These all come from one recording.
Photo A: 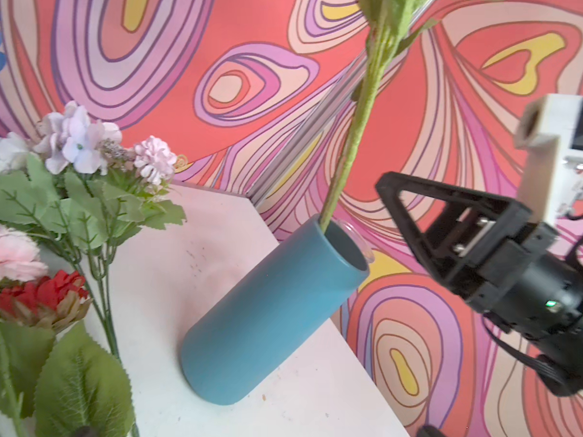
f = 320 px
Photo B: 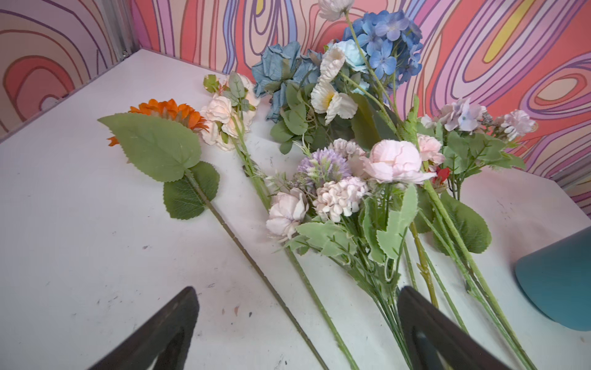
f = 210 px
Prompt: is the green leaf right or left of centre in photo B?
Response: Left.

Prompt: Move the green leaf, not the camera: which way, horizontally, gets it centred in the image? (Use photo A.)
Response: Right.

